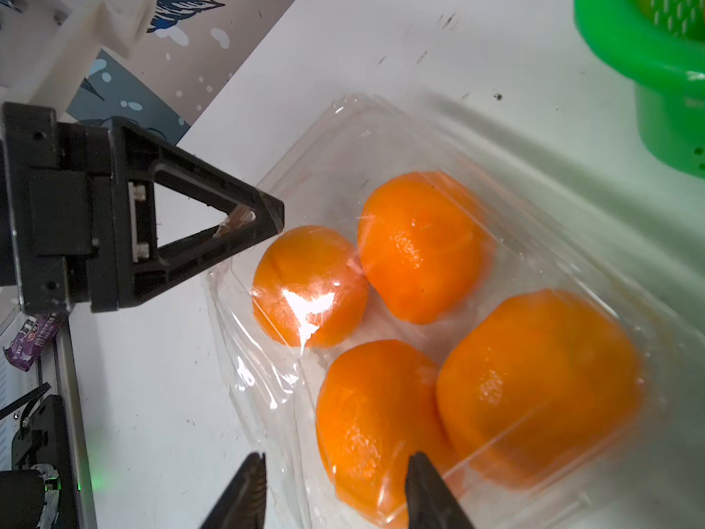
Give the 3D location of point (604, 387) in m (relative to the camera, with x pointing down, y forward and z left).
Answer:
(0.038, 0.120, -0.084)

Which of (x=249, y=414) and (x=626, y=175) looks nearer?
(x=626, y=175)

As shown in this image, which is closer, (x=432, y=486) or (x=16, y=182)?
(x=432, y=486)

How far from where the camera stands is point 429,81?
0.950 feet

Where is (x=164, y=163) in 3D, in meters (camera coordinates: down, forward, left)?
(-0.038, 0.136, 0.075)

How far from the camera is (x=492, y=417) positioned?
13.0cm

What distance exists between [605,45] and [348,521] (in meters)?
0.238

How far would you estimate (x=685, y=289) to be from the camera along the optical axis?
0.172 metres

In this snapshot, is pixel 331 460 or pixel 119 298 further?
pixel 331 460

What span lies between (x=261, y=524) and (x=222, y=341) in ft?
0.706

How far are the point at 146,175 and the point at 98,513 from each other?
0.306 meters

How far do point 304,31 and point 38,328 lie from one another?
17.93 inches

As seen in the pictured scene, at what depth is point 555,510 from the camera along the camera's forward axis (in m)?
0.161

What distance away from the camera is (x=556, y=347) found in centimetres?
12.4

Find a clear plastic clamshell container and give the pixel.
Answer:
(377, 137)

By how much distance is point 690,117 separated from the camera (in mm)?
150

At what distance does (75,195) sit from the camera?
0.114 m

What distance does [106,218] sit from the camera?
0.121m
